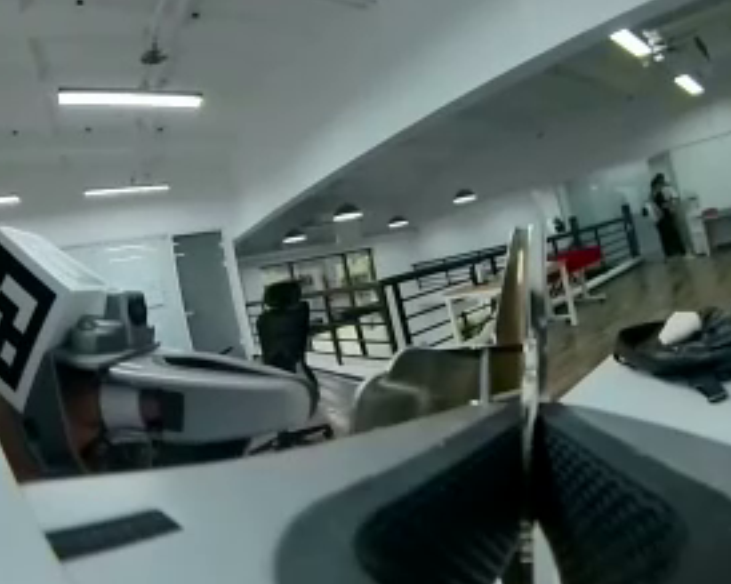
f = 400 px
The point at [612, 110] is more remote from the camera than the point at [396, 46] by 3.2ft.
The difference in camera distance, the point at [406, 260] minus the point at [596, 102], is 4.6ft.
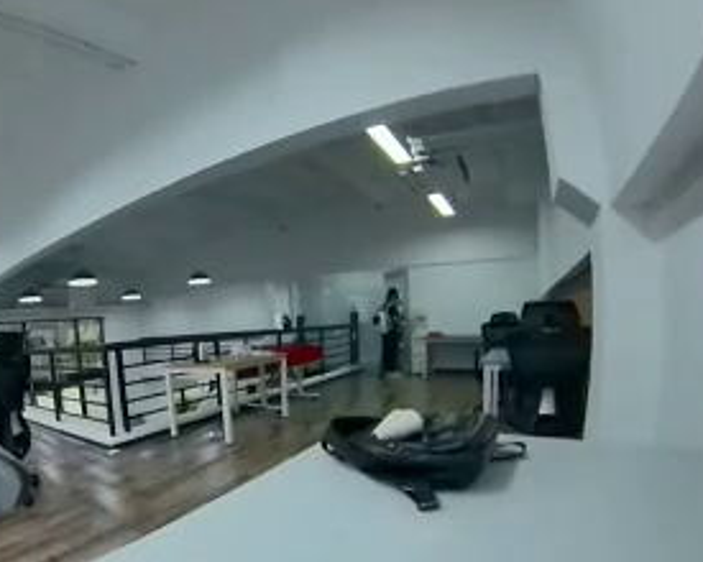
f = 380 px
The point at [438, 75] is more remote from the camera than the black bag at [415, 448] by 4.1ft.
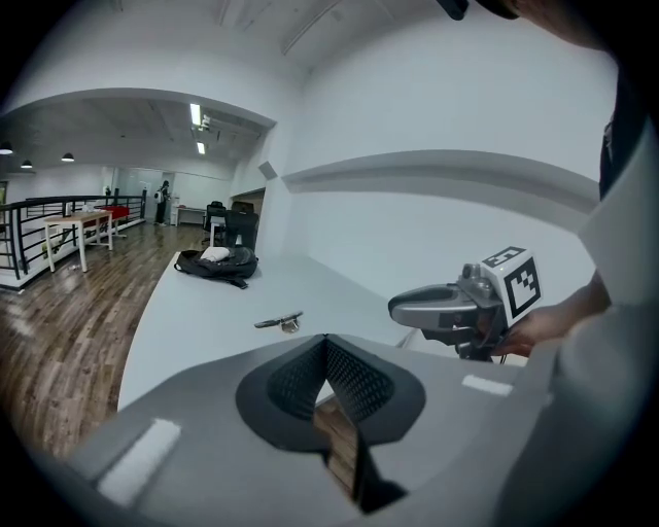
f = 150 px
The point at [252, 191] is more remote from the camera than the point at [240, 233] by 2.1ft.
